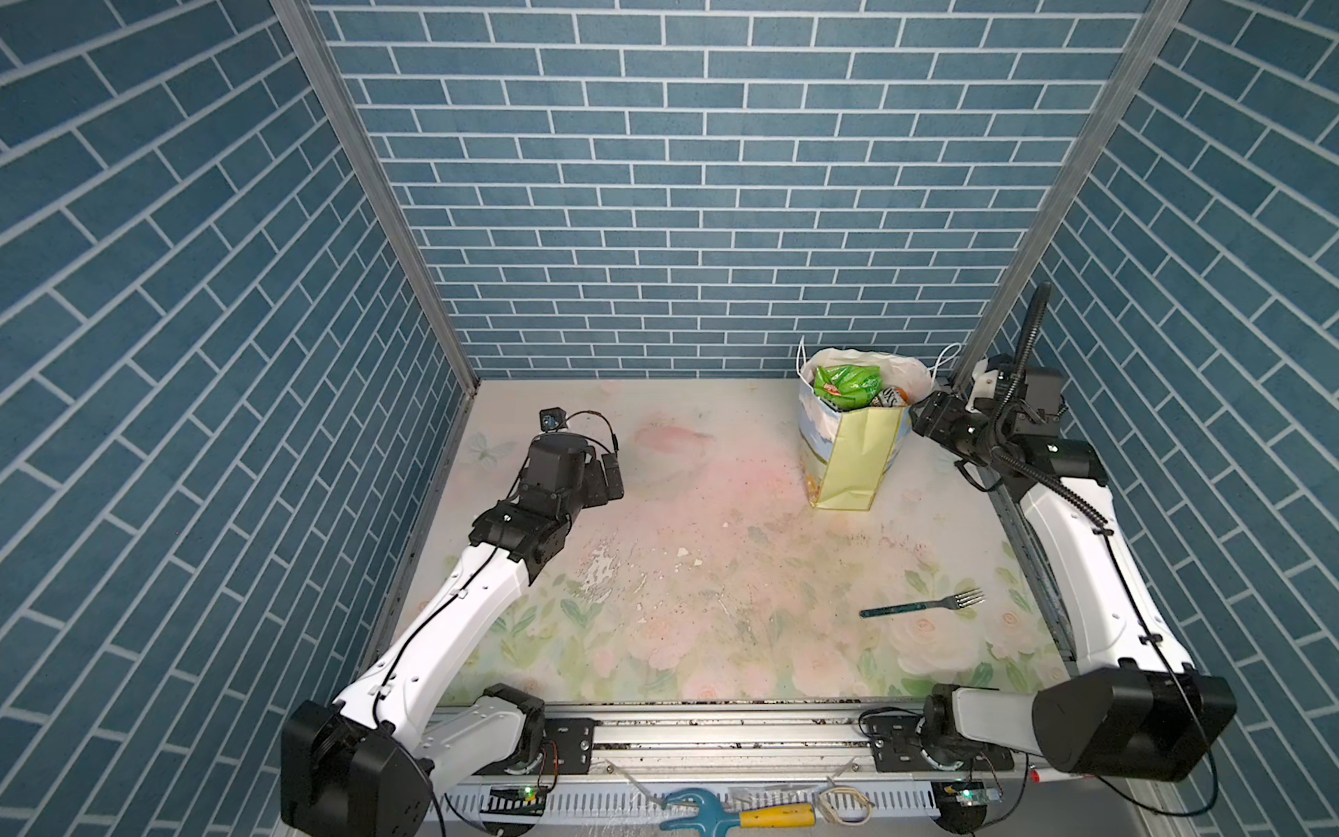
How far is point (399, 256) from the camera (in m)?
1.002
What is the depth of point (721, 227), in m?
0.984
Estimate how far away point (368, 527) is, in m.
0.895
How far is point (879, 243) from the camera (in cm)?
101.2
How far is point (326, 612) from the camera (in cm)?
79.0
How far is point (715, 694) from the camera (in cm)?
80.2
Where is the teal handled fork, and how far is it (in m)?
(966, 598), 0.890 m
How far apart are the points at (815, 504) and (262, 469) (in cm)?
88.2
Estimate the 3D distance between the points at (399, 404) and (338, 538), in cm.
27.6
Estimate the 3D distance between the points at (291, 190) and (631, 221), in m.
0.519
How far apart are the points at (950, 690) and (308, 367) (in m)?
1.004
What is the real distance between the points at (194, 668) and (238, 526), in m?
0.159
